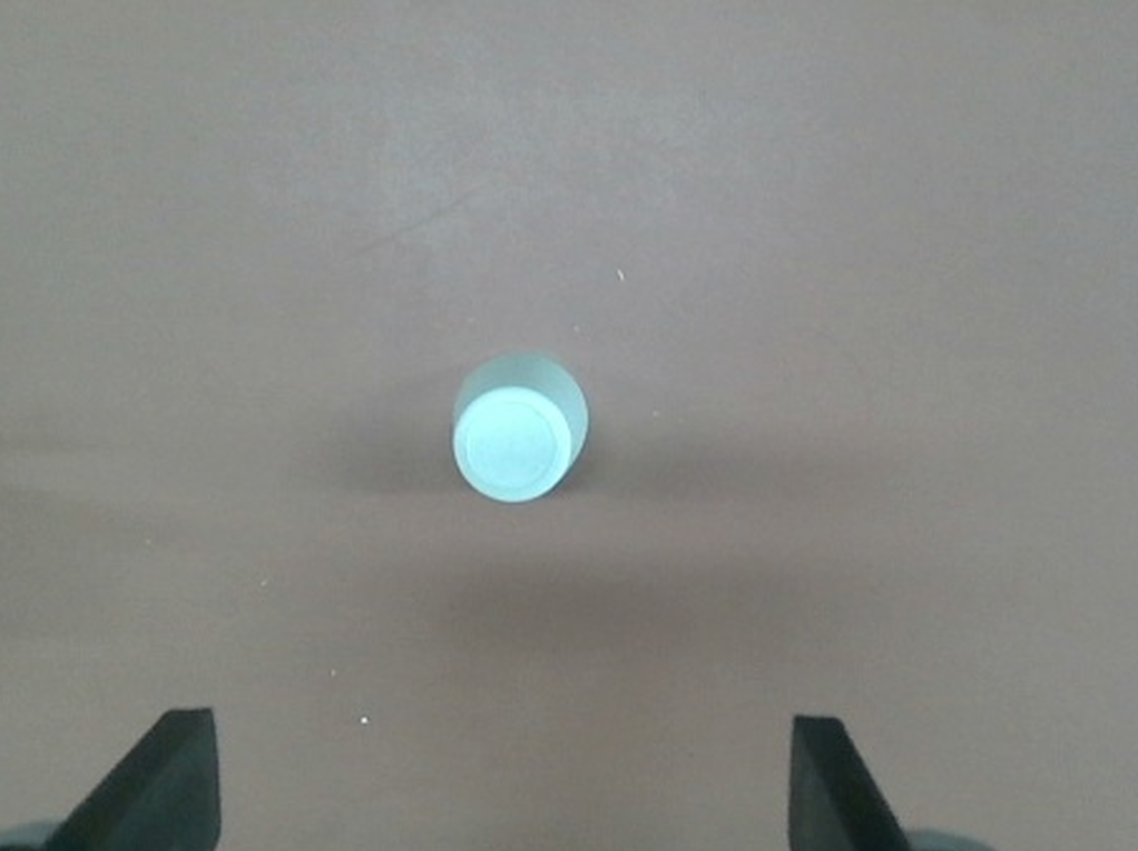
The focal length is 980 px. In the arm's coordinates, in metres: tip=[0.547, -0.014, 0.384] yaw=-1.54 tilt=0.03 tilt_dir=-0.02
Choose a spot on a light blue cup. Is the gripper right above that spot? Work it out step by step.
Light blue cup: at (518, 405)
Where the gripper would land: (549, 456)
Offset right in the picture ≈ -0.014 m
Offset up in the picture ≈ 0.024 m
Picture right, in the arm's axes = (cos(yaw), sin(yaw)) = (cos(-1.54), sin(-1.54)) = (0.031, -1.000)
Picture up, in the arm's axes = (-sin(yaw), cos(yaw)) = (1.000, 0.031)
Move = offset right * picture right + offset up * picture up = -0.014 * (0.031, -1.000) + 0.024 * (1.000, 0.031) = (0.024, 0.015) m
Goal = tip + move = (0.547, -0.014) + (0.024, 0.015) = (0.571, 0.001) m
Length of the move = sqrt(0.024^2 + 0.015^2) = 0.028 m
Lined up (within 0.02 m)? 0.028 >= 0.02, so no
